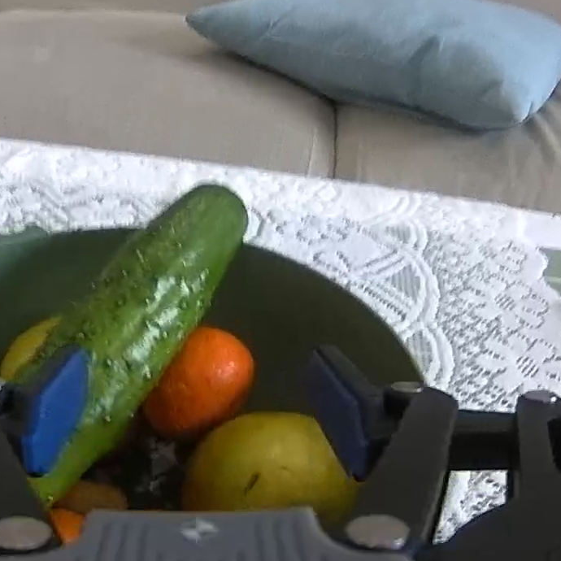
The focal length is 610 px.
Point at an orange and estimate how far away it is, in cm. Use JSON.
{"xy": [202, 389], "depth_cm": 21.3}
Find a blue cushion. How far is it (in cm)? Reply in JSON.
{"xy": [477, 63], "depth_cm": 56.8}
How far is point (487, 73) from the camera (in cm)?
56.1
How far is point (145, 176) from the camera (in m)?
0.500
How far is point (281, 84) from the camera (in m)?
0.734
